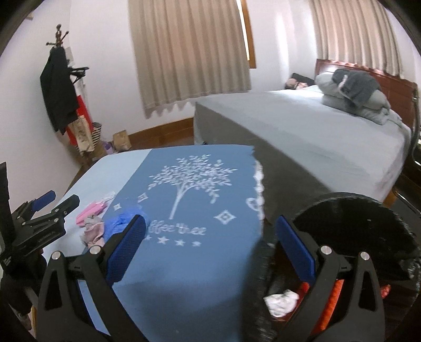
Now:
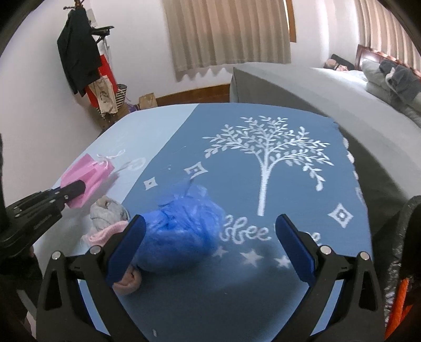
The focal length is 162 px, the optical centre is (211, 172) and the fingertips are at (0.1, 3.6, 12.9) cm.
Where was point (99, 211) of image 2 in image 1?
[89, 219]
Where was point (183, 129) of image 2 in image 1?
[138, 171]
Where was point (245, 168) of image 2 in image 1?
[168, 194]
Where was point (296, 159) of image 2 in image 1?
[203, 185]
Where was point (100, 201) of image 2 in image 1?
[89, 215]
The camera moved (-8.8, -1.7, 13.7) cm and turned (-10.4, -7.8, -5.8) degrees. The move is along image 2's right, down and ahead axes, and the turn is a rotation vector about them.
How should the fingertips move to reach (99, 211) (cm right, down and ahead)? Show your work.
In image 1: (89, 219)
Lens distortion: too large to triangulate
Depth ≈ 13.3 cm
Right of the camera ≈ -11.5 cm
Down from the camera ≈ 4.0 cm
From the fingertips = (right, down, depth) − fingertips = (-11.5, 4.0, 13.3) − (0.1, 3.6, 12.9) = (-11.6, 0.4, 0.4) cm
Between the fingers? no
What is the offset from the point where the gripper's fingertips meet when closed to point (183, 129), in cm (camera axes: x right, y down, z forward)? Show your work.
In image 1: (138, 171)
Lens distortion: too large to triangulate
Depth ≈ 30.1 cm
Right of the camera ≈ -5.4 cm
Down from the camera ≈ -8.3 cm
From the fingertips = (right, down, depth) − fingertips = (-5.4, -8.3, 30.1) − (0.1, 3.6, 12.9) = (-5.5, -11.9, 17.2) cm
Between the fingers? no
